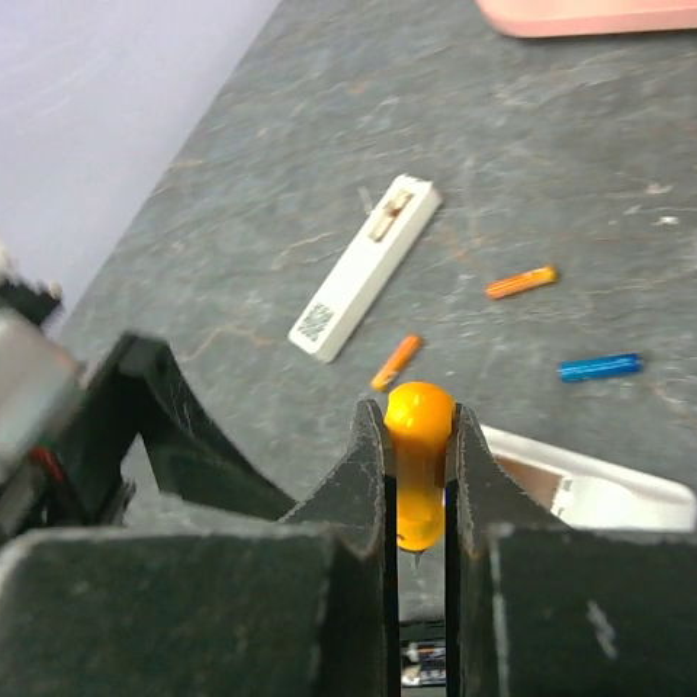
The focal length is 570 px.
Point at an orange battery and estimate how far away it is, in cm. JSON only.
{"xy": [516, 283], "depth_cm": 34.7}
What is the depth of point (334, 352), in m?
0.40
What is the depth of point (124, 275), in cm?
62.4
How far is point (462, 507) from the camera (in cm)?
9.1
